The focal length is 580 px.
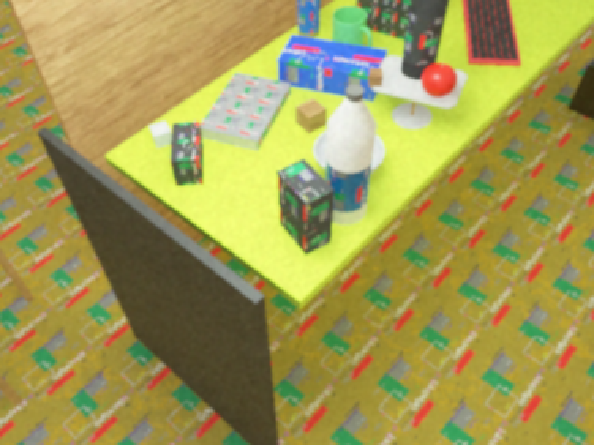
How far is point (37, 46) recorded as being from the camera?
1244mm

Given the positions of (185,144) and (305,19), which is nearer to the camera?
(185,144)

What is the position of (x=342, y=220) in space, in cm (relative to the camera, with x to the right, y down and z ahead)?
(9.1, -0.5, 121.1)

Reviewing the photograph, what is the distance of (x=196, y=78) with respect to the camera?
5.524 ft

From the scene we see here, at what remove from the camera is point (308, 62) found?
145.3cm

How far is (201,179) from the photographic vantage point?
1.286 m

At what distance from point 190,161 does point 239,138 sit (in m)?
0.162

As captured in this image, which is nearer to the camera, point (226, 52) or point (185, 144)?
point (185, 144)

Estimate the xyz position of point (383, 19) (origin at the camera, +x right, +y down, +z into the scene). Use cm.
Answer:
(23.1, -55.0, 162.1)

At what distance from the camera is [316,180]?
1.085m

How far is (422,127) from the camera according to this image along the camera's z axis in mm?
1401

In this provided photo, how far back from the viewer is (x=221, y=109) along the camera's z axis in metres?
1.413

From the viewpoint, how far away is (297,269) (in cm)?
115.2

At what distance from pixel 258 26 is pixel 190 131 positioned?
0.633 m

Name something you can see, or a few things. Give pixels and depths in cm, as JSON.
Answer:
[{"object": "bottle", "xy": [308, 2], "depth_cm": 156.2}, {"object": "keyboard", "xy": [488, 21], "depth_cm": 165.4}]

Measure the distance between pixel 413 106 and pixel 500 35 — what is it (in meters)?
0.405

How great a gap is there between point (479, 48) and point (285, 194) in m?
0.784
